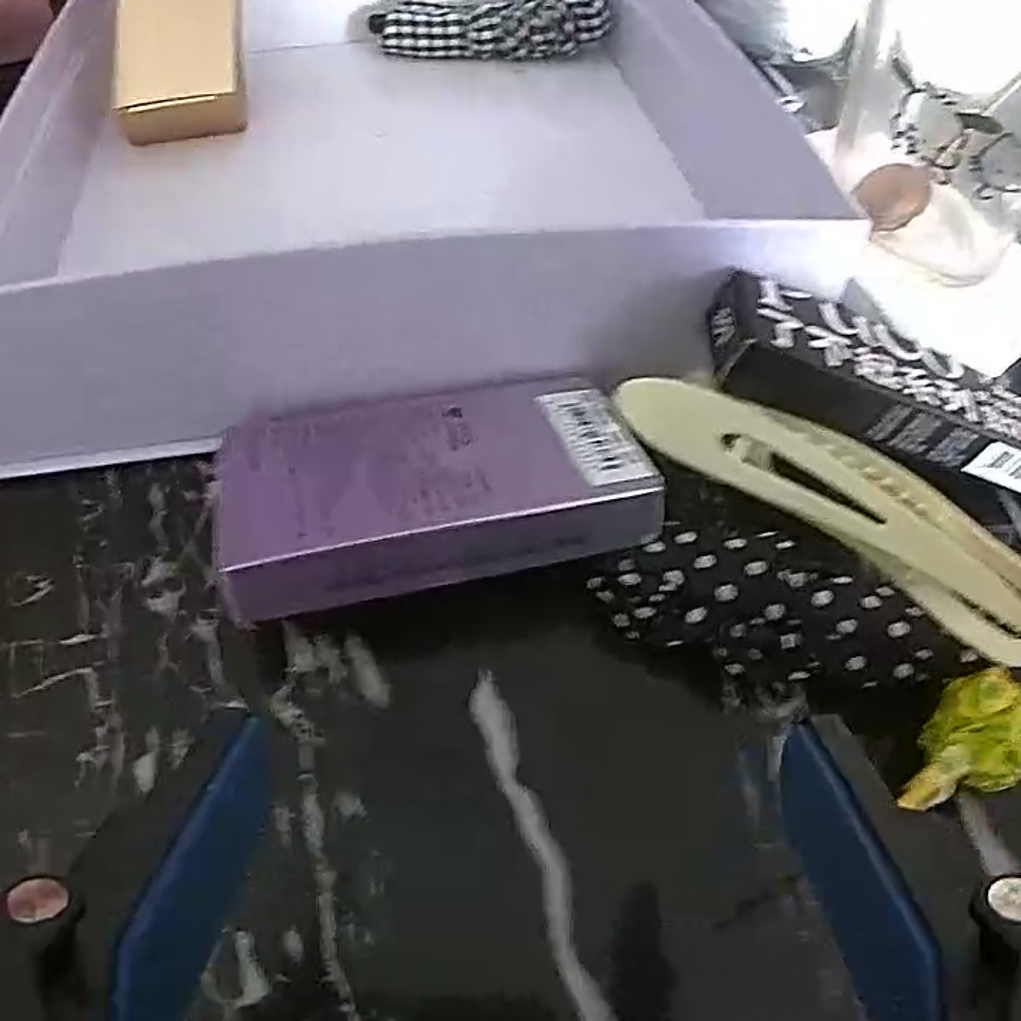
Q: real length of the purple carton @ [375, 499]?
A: It's about 9.0cm long.
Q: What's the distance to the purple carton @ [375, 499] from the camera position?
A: Depth: 17.5cm.
